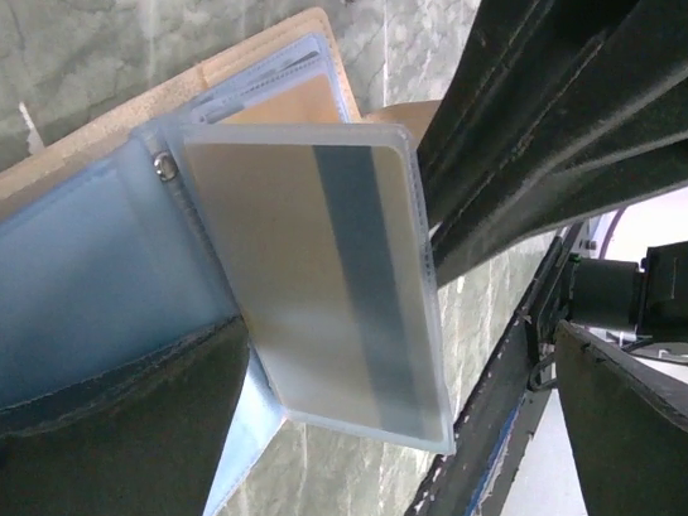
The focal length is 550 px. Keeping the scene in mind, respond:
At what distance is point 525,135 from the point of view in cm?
9.9

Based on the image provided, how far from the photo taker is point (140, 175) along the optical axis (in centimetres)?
12.8

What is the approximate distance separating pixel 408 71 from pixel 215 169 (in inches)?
5.30

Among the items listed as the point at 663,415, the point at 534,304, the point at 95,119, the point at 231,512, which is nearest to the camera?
the point at 663,415

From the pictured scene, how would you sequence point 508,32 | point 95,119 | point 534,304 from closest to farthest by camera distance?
point 508,32
point 95,119
point 534,304

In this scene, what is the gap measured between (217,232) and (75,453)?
6.4cm

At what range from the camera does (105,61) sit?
4.90 inches

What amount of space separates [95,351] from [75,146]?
0.139ft

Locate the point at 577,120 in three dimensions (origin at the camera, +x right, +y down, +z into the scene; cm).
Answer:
(4.1, -2.4, 9.2)

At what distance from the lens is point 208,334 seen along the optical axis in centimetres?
13.3

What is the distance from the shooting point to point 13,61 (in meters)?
0.110

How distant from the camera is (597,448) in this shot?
0.105 m

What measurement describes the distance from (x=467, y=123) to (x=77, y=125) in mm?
80

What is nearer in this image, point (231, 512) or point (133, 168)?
point (133, 168)

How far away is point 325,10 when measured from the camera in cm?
18.2

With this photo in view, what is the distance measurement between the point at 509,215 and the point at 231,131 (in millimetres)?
60

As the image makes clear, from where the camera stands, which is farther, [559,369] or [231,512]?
[231,512]

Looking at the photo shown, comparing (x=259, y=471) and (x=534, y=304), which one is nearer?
(x=259, y=471)

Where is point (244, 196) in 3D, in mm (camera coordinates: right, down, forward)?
(-21, -13, 123)

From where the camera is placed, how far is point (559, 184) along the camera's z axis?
116 mm

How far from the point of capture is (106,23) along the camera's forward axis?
0.406 ft

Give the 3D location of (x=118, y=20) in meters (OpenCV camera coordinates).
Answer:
(-0.048, -0.052, 0.126)

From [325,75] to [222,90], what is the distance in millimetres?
40
